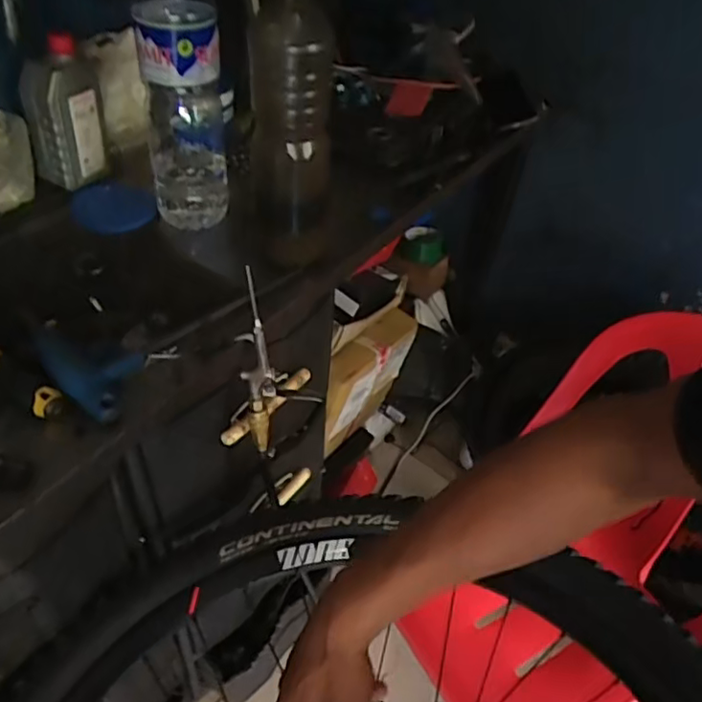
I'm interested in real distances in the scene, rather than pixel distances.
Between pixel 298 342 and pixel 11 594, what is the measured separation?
14.64 inches

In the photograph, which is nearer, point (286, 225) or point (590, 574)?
point (590, 574)

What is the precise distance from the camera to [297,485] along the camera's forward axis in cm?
88.9

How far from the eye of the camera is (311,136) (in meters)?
0.635

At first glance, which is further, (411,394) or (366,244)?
(411,394)

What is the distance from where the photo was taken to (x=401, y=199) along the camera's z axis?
90.6cm

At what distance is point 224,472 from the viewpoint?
2.428ft

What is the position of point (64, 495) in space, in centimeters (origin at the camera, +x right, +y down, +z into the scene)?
(-23.5, 11.9, 50.7)

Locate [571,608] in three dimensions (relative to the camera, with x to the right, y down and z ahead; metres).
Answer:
(0.207, 0.242, 0.584)

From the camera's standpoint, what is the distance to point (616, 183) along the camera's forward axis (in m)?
1.012

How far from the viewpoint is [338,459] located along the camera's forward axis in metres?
1.364

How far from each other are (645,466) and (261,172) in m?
0.481

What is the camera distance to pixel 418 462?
152.0cm

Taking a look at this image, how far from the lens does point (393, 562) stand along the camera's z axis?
0.449 m

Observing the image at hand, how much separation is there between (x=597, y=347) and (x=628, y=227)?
1.018 feet

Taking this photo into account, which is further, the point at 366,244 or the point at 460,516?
the point at 366,244

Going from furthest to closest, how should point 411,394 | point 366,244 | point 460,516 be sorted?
point 411,394
point 366,244
point 460,516

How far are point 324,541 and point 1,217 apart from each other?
0.540 metres

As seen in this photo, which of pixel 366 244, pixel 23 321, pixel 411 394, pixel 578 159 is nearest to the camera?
pixel 23 321

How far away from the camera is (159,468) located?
66.9 cm

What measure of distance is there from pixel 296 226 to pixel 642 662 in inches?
21.88

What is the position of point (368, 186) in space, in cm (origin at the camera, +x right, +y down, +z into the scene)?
(2.4, -23.0, 86.9)

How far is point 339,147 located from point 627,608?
2.040ft
